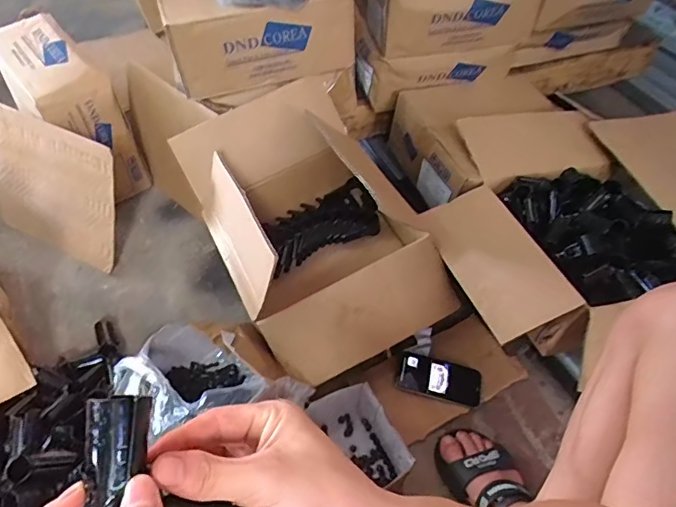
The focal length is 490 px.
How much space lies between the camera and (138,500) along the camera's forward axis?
0.23 metres

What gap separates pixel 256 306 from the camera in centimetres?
75.2

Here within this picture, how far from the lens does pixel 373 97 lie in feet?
3.57

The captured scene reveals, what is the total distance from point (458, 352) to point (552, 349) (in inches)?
6.64

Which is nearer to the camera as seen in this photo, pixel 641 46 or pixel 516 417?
pixel 516 417

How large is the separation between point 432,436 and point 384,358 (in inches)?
5.85

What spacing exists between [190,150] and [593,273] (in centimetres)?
70.5

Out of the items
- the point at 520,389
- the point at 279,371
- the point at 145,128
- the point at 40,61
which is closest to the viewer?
the point at 279,371

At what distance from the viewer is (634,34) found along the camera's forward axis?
40.64 inches

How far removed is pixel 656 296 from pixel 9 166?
1102 mm

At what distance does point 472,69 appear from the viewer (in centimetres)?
101.8

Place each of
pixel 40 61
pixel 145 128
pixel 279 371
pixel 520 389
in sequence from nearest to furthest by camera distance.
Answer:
pixel 279 371 < pixel 520 389 < pixel 40 61 < pixel 145 128

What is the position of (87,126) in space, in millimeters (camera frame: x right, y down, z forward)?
(-474, -241, 929)

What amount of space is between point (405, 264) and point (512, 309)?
0.17 m

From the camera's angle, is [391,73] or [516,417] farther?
[391,73]

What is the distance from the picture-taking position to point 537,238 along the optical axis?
77.2 cm

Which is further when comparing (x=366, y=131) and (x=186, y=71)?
(x=366, y=131)

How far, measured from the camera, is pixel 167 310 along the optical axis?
932mm

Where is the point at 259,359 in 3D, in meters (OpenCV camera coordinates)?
(-0.117, 0.158, 0.731)

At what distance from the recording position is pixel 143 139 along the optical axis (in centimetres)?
110.6

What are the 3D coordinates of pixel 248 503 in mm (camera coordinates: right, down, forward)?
(-47, 131, 258)

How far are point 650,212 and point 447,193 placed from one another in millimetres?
325

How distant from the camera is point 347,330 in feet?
2.46
